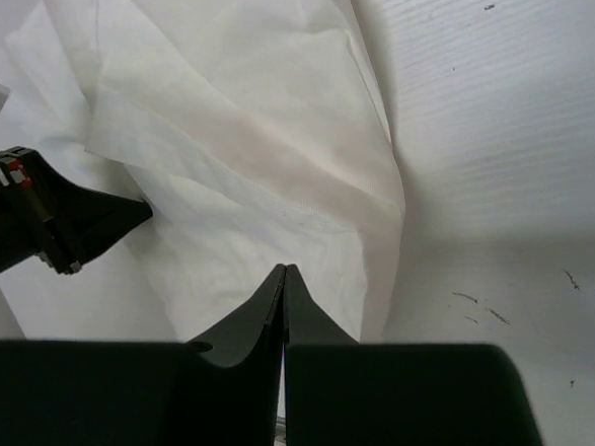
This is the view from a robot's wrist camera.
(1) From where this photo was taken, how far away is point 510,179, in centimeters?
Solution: Roughly 20.9 centimeters from the viewpoint.
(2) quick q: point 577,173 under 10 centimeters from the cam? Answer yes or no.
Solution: No
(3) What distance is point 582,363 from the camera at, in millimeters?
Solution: About 220 millimeters from the camera.
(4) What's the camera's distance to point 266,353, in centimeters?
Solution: About 7.2 centimeters from the camera.
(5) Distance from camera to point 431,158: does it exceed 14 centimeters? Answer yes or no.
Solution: Yes
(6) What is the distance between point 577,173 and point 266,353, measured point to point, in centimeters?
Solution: I'd say 19.2 centimeters.
